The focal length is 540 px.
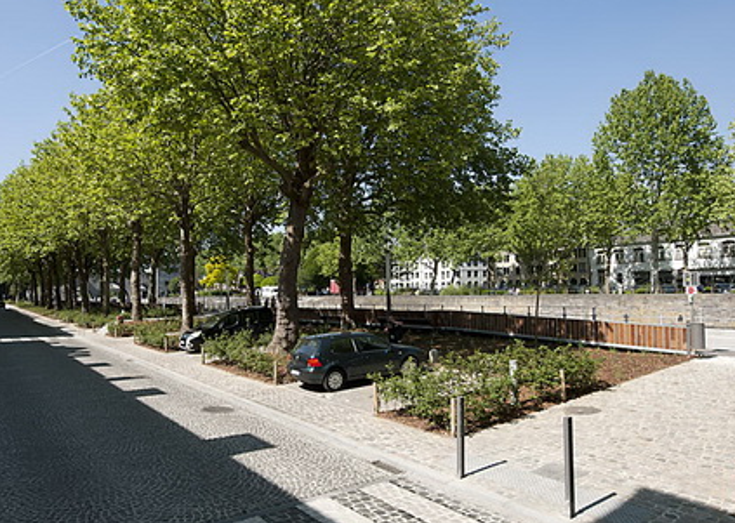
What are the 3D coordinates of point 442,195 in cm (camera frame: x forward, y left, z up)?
(2189, -297, 260)

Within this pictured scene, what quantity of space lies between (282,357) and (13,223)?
35.7 metres

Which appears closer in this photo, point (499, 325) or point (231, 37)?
point (231, 37)

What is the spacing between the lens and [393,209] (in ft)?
78.7

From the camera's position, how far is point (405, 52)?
1774 cm

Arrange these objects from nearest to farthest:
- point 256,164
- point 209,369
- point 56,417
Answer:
point 56,417
point 209,369
point 256,164

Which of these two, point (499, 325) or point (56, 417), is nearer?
point (56, 417)

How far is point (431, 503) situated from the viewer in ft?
22.8

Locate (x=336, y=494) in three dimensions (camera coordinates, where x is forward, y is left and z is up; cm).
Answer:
(724, 44, -325)

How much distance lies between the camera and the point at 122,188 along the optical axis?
25.3 m

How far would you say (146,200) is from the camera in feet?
85.8

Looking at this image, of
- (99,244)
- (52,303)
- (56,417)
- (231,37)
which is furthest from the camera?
(52,303)

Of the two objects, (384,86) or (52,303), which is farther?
(52,303)

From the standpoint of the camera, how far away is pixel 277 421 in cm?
1160

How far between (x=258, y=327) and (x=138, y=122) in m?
11.2

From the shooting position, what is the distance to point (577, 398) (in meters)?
13.2

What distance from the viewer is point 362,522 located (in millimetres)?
6298

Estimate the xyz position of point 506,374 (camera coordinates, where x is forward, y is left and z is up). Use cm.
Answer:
(1187, -308, -253)

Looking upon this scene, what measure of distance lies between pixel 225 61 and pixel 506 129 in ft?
45.4

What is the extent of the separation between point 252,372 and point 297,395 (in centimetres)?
390

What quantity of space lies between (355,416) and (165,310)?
142 feet

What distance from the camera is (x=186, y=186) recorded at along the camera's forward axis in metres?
26.6

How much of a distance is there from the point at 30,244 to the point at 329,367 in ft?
127
